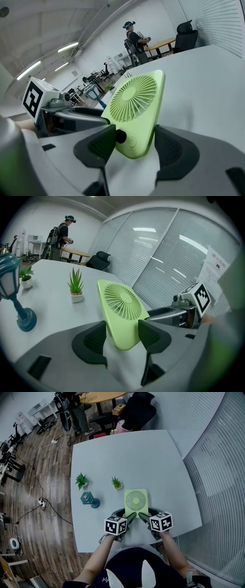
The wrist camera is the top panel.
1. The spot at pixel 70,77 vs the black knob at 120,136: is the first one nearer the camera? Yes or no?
No.
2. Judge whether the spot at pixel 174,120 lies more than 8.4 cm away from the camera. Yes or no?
Yes.
